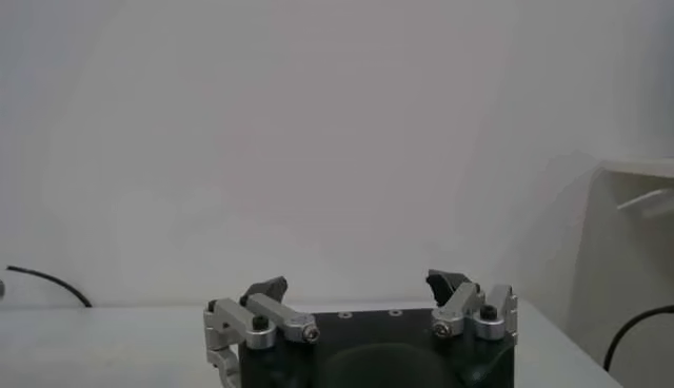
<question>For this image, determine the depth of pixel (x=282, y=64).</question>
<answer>Roughly 50.4 cm.</answer>
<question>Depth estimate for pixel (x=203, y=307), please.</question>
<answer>Roughly 57.3 cm.</answer>
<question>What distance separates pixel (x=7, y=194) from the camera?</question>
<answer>Roughly 55.8 cm.</answer>
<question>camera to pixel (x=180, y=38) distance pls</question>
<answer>Roughly 49.9 cm.</answer>
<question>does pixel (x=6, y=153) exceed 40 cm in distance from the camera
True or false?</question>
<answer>True.</answer>
